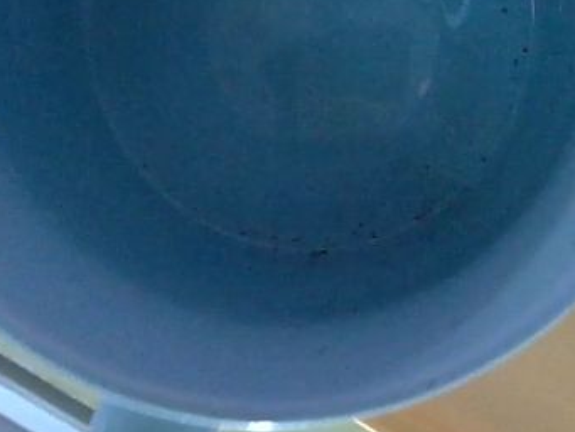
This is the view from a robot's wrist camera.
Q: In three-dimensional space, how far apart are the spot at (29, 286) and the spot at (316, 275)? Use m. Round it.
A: I'd say 0.06 metres.
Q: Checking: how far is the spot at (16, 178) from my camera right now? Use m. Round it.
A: 0.09 metres or so.
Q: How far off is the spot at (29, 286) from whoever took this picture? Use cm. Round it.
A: About 8 centimetres from the camera.
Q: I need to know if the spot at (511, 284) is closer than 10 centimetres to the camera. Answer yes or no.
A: Yes
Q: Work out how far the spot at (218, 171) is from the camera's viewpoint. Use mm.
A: Approximately 150 millimetres.
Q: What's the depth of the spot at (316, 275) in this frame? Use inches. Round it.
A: It's about 5 inches away.
